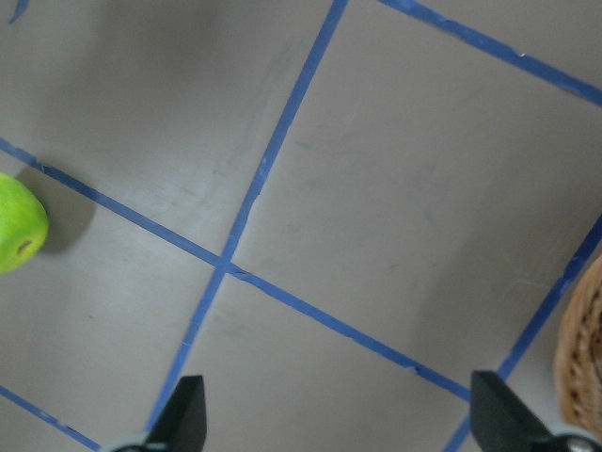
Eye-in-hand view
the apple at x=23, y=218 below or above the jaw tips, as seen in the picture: Above.
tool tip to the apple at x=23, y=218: 12.6 in.
